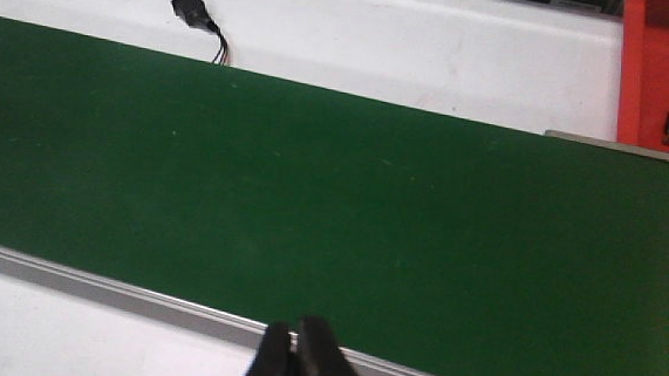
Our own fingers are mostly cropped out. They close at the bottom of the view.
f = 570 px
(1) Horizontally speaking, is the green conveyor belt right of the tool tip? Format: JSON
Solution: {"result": true}
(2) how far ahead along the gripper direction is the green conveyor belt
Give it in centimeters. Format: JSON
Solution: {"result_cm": 16.2}
